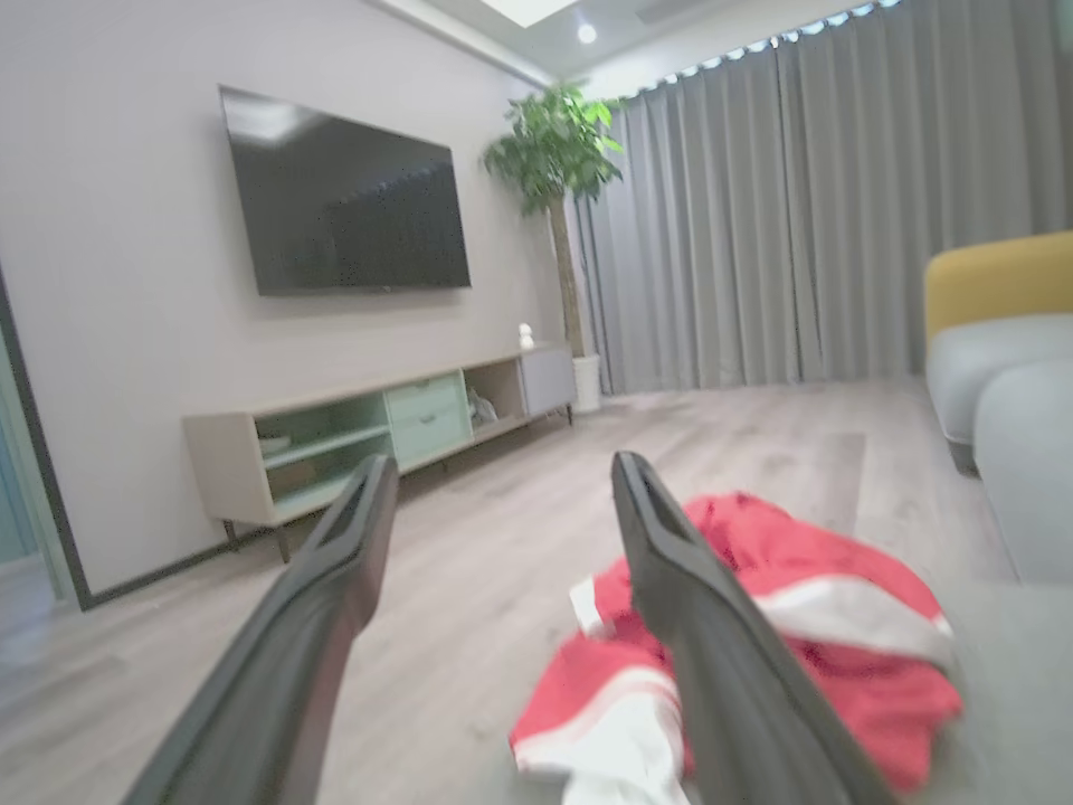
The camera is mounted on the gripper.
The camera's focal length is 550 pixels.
If you were moving the TV @ (344, 182) instead, would you move it left or right, as the camera sees it, to put it dead centre?
Answer: Right.
If every pixel's y is replaced by the image height minus y, which side of the TV @ (344, 182) does the grey seat @ (985, 348) land on, left or right?
Answer: Right.
To blur out the grey seat @ (985, 348) for privacy, which half of the image can stay sharp, left or right?
Answer: Left.
Comparing closeness to the camera, which of these claims is accurate: the grey seat @ (985, 348) is nearer or the plant @ (548, 158) is nearer?
Answer: The grey seat is nearer.
